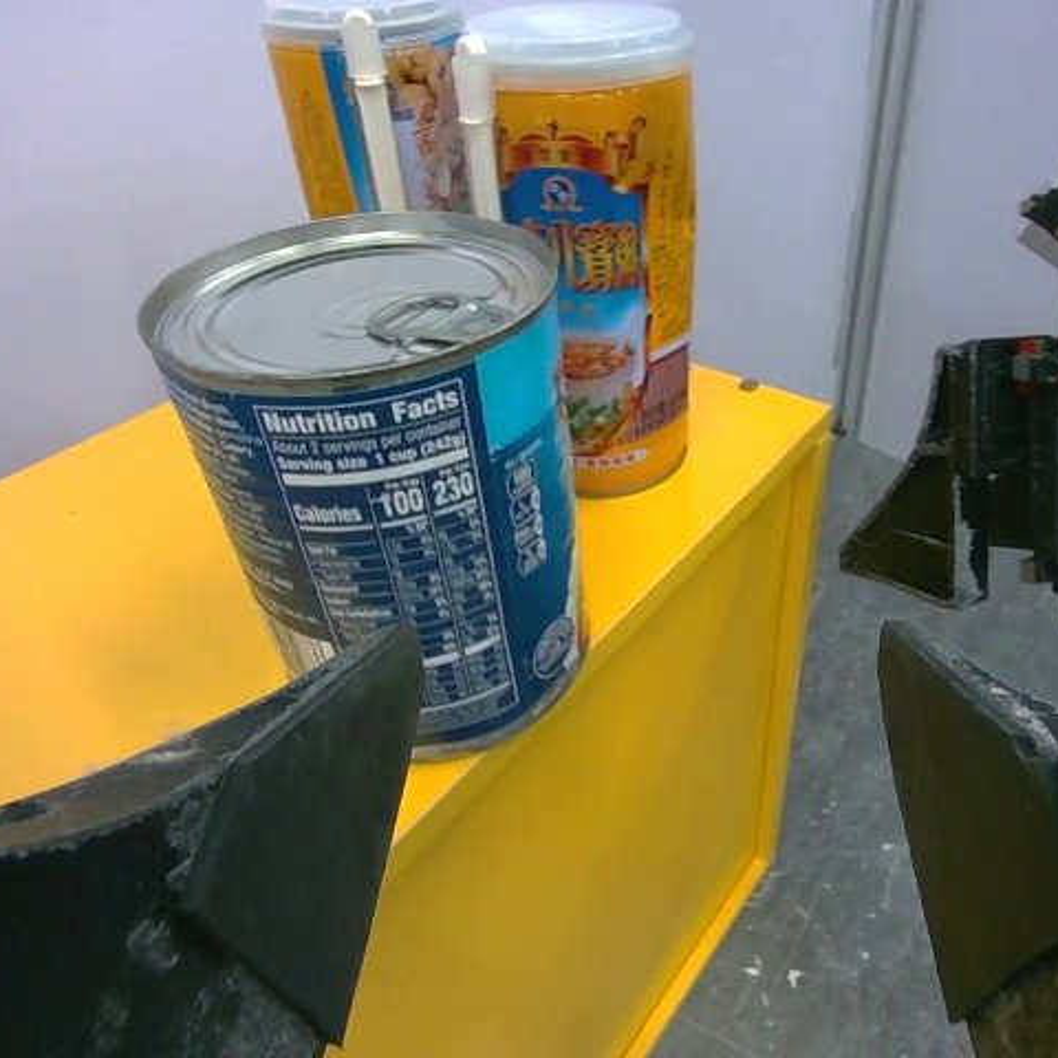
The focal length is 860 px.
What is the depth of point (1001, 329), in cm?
82.2
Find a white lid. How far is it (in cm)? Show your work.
Position in the image: (545, 42)
Edge pixels: (483, 40), (691, 40)
Size in the image = 691 - 483 = 208 px
True size ~ 5.6 cm
Distance = focal length * true size / size in the image = 860 * 5.6 / 208 = 23.2 cm
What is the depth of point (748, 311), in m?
0.815
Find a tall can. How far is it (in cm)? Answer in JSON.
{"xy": [360, 364], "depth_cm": 15.7}
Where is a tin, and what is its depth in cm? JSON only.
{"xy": [417, 31], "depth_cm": 27.6}
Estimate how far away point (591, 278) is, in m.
0.253
